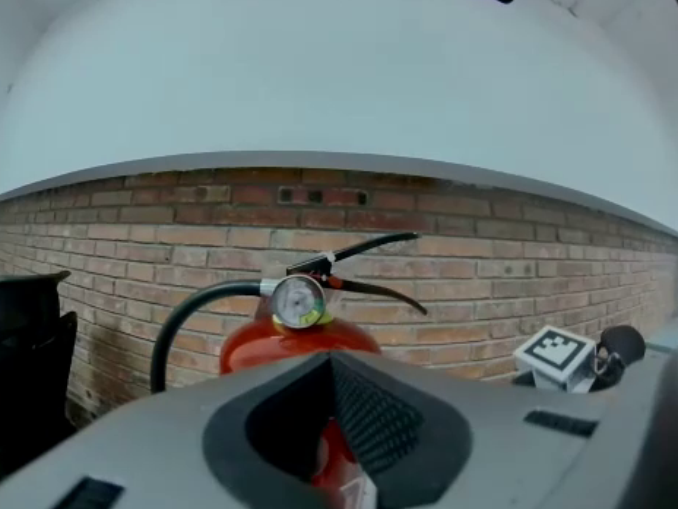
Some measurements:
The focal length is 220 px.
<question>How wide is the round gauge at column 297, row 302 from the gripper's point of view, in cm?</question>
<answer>3.5</answer>
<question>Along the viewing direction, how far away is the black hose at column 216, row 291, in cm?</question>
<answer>16.4</answer>
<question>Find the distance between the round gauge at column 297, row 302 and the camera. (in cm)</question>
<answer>14.7</answer>
